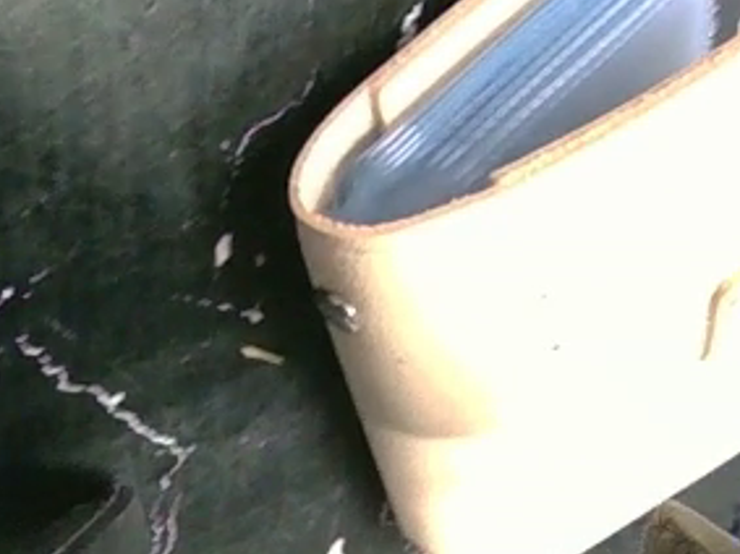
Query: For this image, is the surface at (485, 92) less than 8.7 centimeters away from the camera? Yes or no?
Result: No
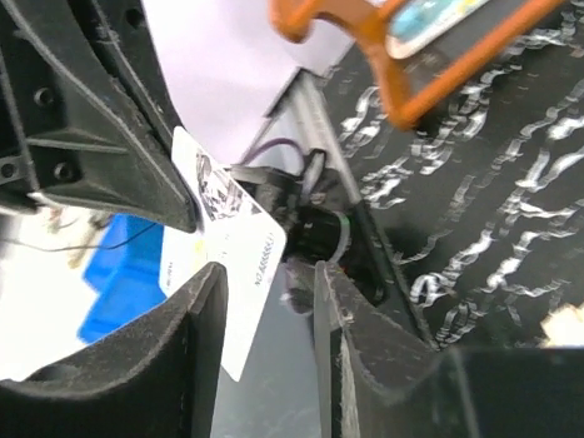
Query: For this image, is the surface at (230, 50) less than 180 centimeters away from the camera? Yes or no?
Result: Yes
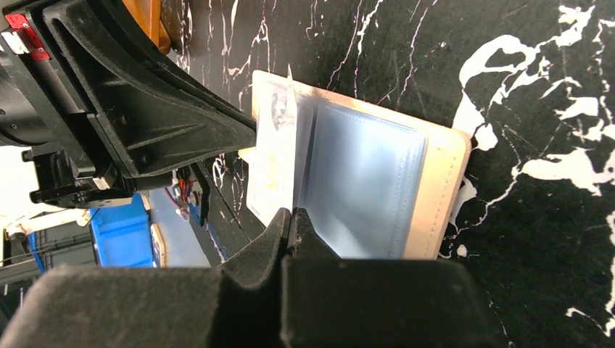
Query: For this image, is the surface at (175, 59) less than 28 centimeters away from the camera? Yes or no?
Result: No
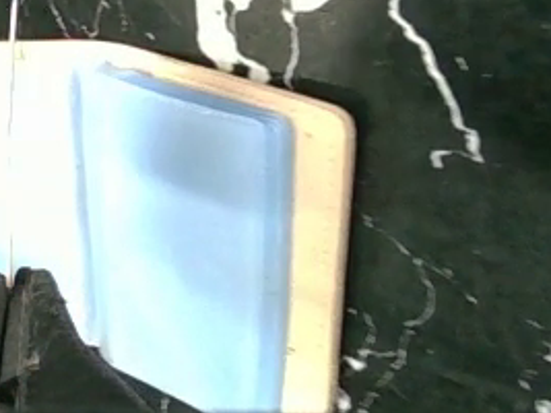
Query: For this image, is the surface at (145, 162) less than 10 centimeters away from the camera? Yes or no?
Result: No
